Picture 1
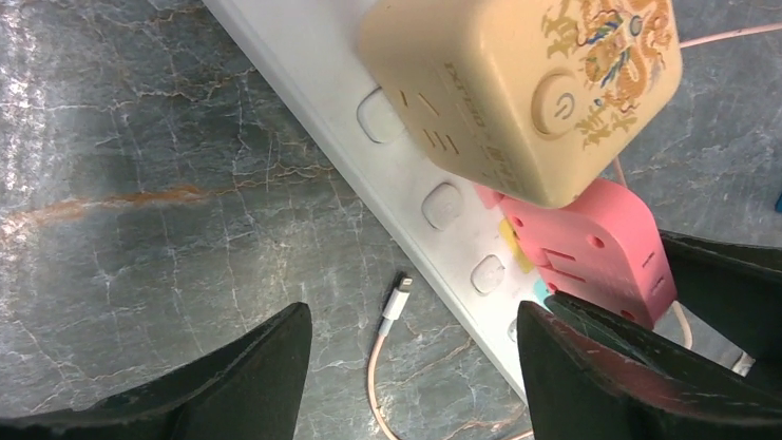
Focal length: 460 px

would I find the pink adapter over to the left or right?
Right.
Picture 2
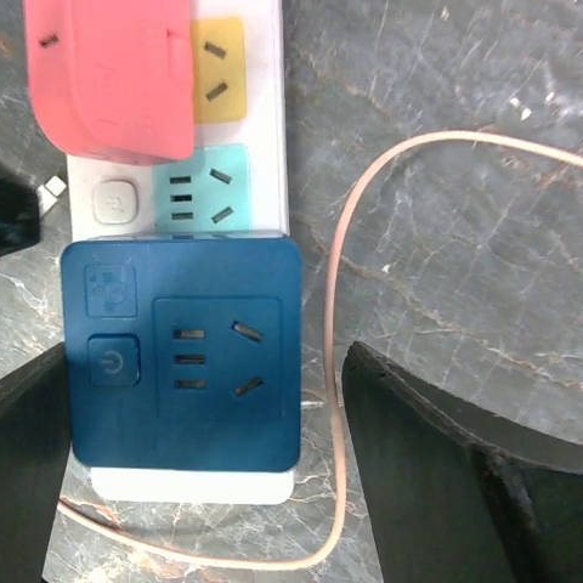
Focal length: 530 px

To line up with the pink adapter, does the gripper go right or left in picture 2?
Left.
